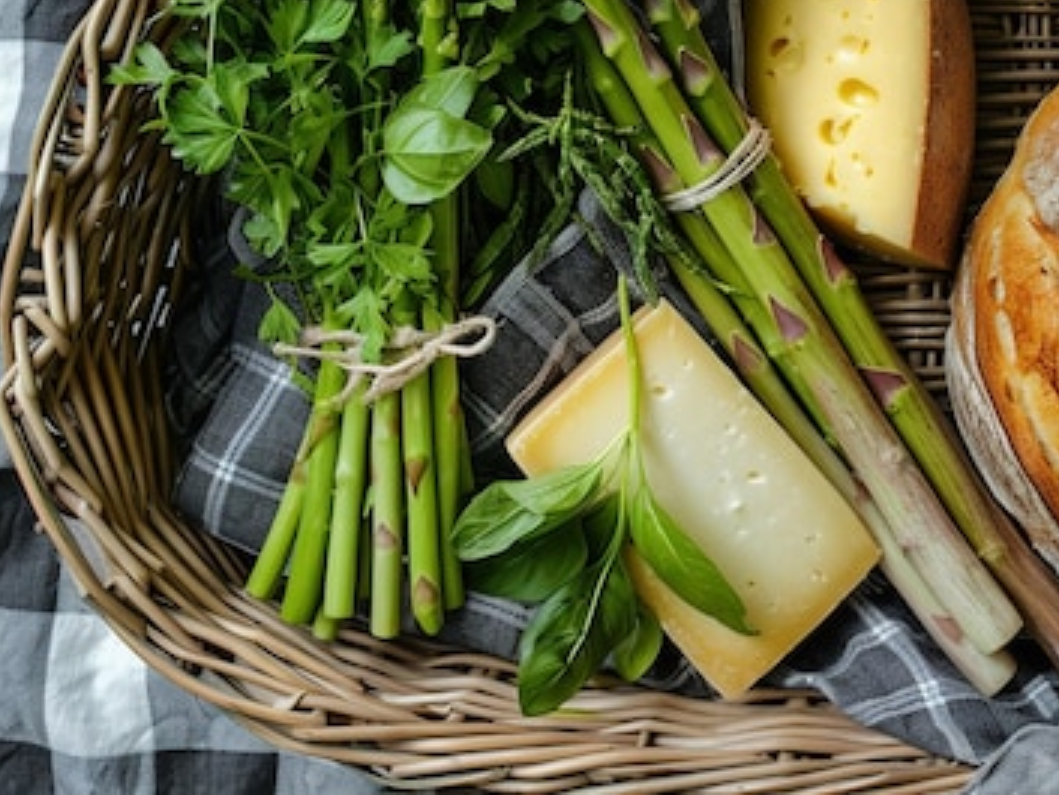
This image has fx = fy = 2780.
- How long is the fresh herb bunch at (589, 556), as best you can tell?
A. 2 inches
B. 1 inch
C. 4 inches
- C
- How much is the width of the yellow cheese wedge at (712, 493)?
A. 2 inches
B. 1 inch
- A
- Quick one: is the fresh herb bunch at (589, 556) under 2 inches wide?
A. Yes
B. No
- B
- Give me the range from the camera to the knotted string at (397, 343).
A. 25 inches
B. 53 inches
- A
